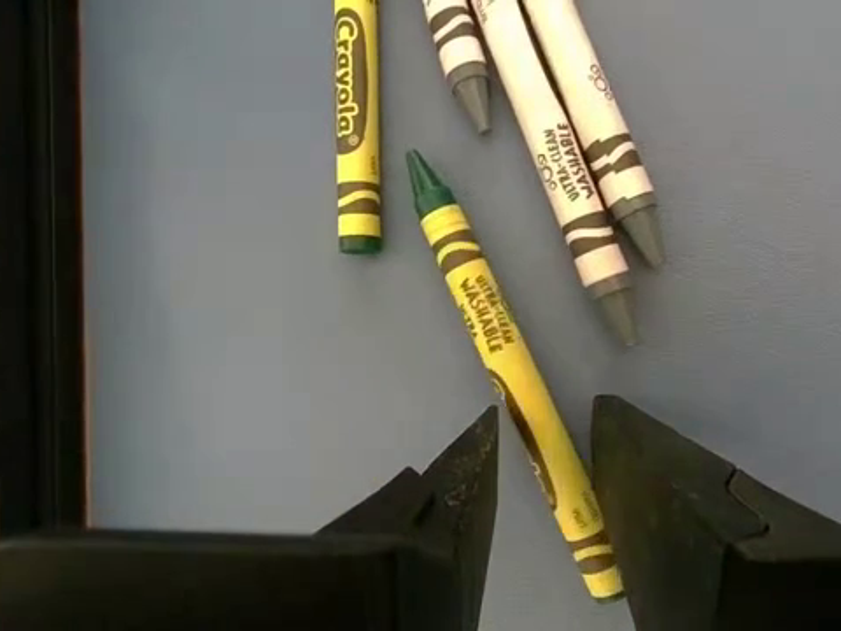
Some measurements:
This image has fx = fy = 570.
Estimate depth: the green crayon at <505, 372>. ~109 millimetres
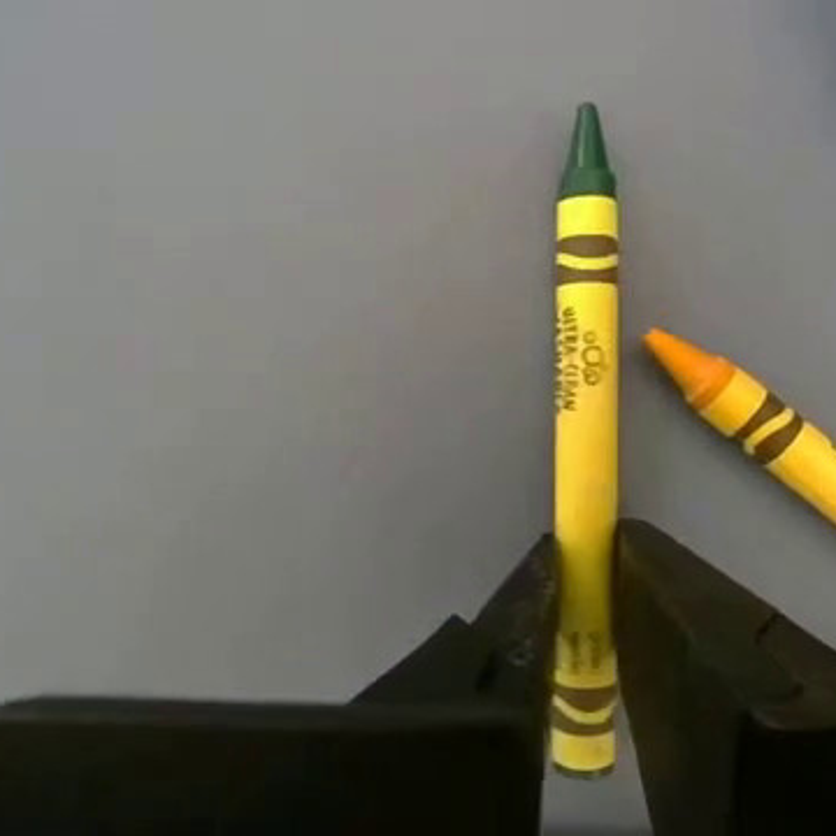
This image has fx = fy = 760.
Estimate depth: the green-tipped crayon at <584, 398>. ~98 millimetres
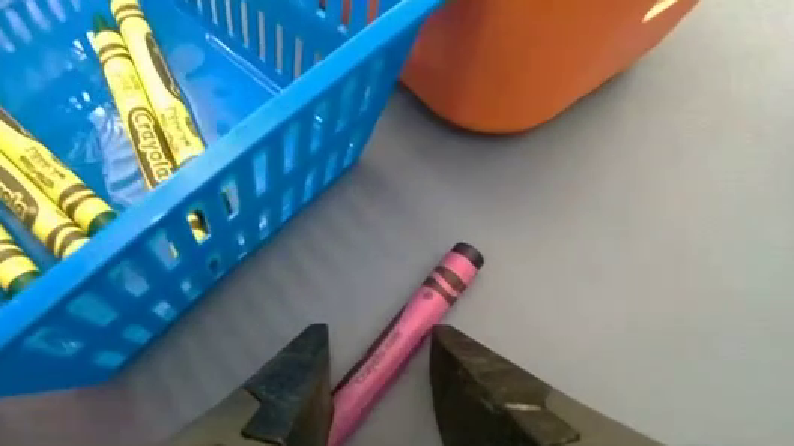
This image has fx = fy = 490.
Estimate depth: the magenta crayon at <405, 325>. ~102 millimetres
